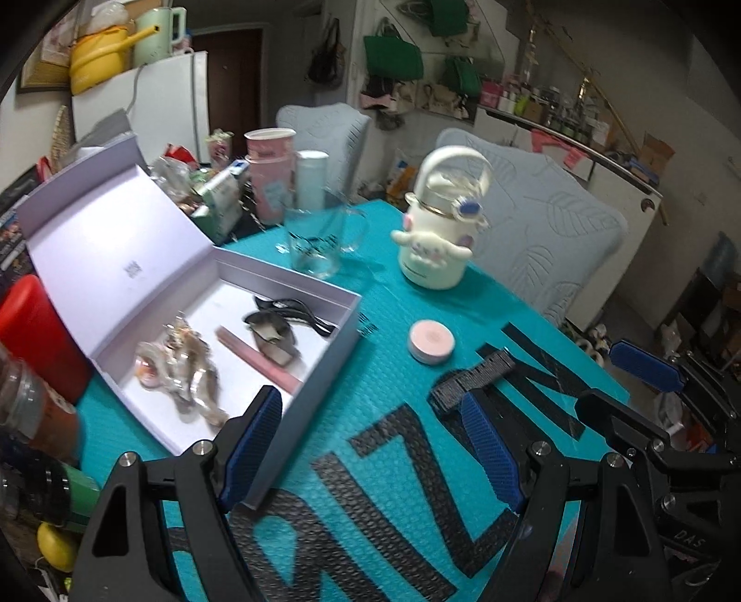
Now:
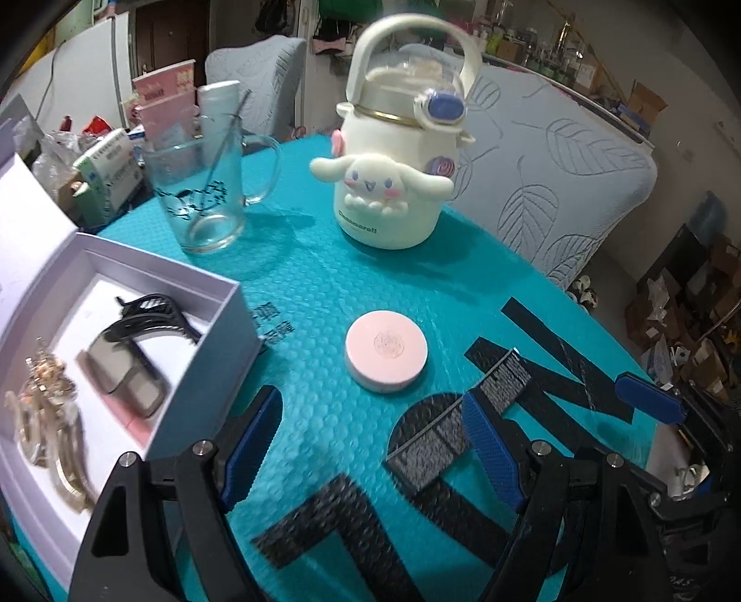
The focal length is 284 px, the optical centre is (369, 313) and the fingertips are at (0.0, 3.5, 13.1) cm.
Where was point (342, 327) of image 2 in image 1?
[405, 329]
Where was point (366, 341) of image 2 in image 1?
[420, 333]
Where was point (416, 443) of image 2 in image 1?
[446, 385]
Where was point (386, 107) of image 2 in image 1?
[437, 206]
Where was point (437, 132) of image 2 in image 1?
[464, 222]
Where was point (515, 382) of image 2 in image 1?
[504, 364]
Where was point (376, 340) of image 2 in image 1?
[426, 333]
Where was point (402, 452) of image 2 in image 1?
[439, 389]
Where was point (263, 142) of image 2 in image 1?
[358, 213]
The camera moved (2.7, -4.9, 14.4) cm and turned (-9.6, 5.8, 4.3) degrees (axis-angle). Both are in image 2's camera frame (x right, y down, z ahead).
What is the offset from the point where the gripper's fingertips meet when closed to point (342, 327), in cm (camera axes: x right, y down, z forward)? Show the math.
Same point in image 1: (405, 329)
Lens distortion: small
Corrected for the turn = (405, 329) rotated by (9.6, -5.8, -4.3) degrees = (375, 280)
Parallax in y = 280 - 327 = -47 px
Pixels from centre = 280 - 313 = -33 px
Depth = (focal length * move down - pixels from centre * move ahead) / parallax = (284 * (-4.9) - (-33) * 14.4) / (-47) = (-1391.6 - (-475.2)) / (-47) = -916.4 / (-47) = 19.5 cm
Right of the camera = (x - centre x) * depth / focal length = (342 - 369) * 19.5 / 284 = -1.9 cm
Down from the camera = (y - centre y) * depth / focal length = (327 - 313) * 19.5 / 284 = 1.0 cm
Offset = (right, down, depth) - fingertips = (-1.9, 1.0, 19.5) - (0.0, 3.5, 13.1) = (-1.9, -2.5, 6.4) cm
Between the fingers? no
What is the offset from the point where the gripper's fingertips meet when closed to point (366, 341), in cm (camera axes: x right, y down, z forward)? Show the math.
Same point in image 1: (420, 333)
Lens distortion: small
Corrected for the turn = (420, 333) rotated by (9.6, -5.8, -4.3) degrees = (390, 283)
Parallax in y = 283 - 341 = -58 px
Pixels from centre = 283 - 313 = -30 px
Depth = (focal length * move down - pixels from centre * move ahead) / parallax = (284 * (-4.9) - (-30) * 14.4) / (-58) = (-1391.6 - (-432)) / (-58) = -959.6 / (-58) = 16.5 cm
Right of the camera = (x - centre x) * depth / focal length = (366 - 369) * 16.5 / 284 = -0.2 cm
Down from the camera = (y - centre y) * depth / focal length = (341 - 313) * 16.5 / 284 = 1.6 cm
Offset = (right, down, depth) - fingertips = (-0.2, 1.6, 16.5) - (0.0, 3.5, 13.1) = (-0.2, -1.9, 3.4) cm
Between the fingers? no
